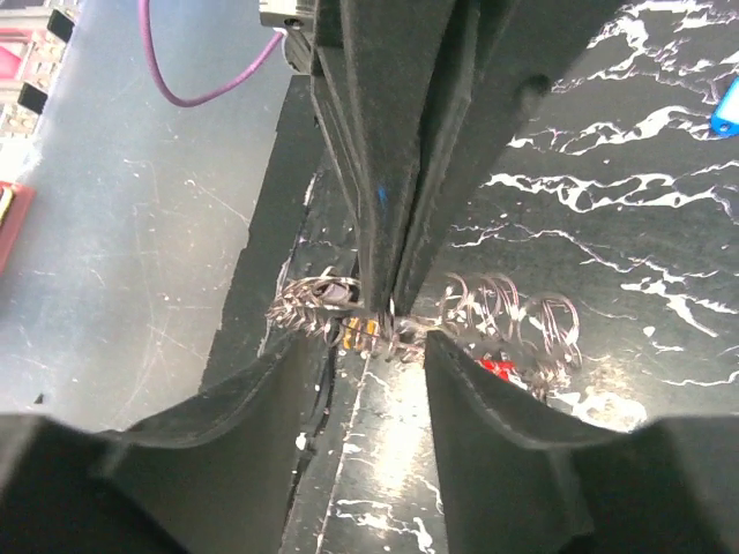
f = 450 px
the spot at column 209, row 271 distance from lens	0.449 metres.
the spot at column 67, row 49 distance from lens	0.612 metres.
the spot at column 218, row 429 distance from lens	0.070 metres.
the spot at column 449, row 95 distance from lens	0.097 metres.
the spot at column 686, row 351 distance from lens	0.303 metres.
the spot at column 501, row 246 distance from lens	0.359 metres.
